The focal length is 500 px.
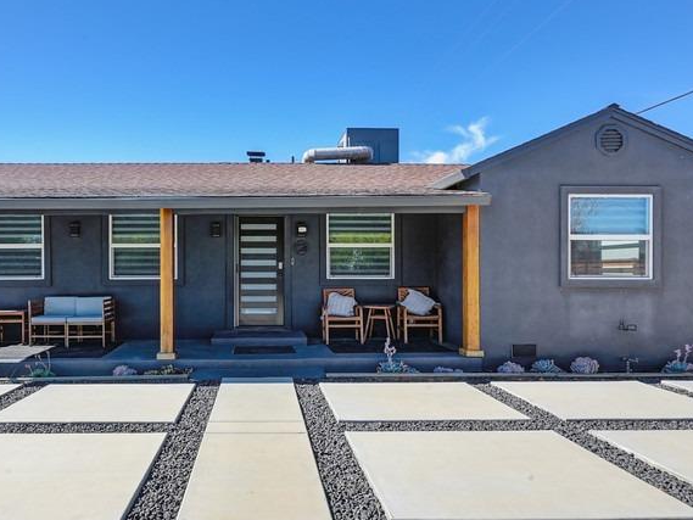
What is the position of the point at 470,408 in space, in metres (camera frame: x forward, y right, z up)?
(5.13, 1.16, -1.46)

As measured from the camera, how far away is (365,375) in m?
6.29

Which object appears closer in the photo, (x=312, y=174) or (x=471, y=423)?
(x=471, y=423)

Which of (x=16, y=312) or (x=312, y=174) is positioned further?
(x=312, y=174)

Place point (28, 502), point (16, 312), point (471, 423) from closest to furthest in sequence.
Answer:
point (28, 502)
point (471, 423)
point (16, 312)

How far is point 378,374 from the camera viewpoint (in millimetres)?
6328

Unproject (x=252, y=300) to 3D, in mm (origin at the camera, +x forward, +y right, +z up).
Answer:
(8395, -1651, -692)

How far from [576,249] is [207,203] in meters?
5.07

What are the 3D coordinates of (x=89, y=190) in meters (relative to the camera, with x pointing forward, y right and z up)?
(6.95, -3.86, 1.05)

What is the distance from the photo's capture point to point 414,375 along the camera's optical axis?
21.0ft

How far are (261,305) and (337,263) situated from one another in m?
1.50

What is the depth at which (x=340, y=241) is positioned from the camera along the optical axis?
342 inches

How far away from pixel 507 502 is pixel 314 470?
117cm

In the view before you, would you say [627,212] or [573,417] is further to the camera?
[627,212]

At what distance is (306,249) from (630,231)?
4.59 metres

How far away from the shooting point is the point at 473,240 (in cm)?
712

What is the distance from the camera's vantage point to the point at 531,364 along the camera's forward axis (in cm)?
728

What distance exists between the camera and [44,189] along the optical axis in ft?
23.0

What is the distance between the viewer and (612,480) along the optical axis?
3.53m

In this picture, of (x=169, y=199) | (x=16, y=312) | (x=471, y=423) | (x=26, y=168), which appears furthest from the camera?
(x=26, y=168)

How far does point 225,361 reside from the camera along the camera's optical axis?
20.9ft

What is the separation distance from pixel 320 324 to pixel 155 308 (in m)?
2.82

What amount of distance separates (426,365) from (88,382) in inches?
170
